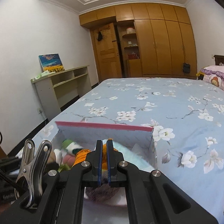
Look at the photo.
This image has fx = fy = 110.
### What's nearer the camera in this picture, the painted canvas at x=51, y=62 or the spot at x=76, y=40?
Looks like the painted canvas at x=51, y=62.

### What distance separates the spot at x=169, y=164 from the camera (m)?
0.21 m from the camera.

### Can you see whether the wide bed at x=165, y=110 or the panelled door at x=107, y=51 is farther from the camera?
The panelled door, it's more distant.

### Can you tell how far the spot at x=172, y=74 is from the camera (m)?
Approximately 2.30 m.

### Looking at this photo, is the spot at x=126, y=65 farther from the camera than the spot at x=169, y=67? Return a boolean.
true

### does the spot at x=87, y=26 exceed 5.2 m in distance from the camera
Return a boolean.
false

